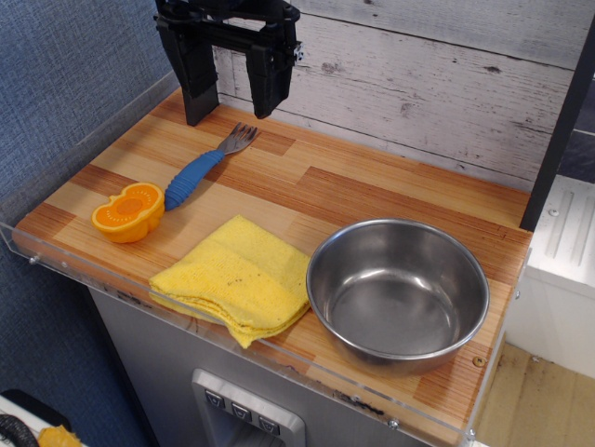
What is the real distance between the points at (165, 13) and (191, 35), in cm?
2.0
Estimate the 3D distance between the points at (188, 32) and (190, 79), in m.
0.030
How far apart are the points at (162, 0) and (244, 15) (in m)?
0.068
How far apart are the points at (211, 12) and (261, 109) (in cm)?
6.1
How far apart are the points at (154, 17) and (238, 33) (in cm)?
6.0
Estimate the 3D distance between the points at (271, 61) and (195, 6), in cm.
5.1
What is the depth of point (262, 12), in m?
0.297
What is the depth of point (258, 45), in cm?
30.3
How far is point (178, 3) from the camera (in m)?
0.318
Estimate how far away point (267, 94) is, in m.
0.324
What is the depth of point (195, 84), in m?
0.361
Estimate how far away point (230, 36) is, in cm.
32.1
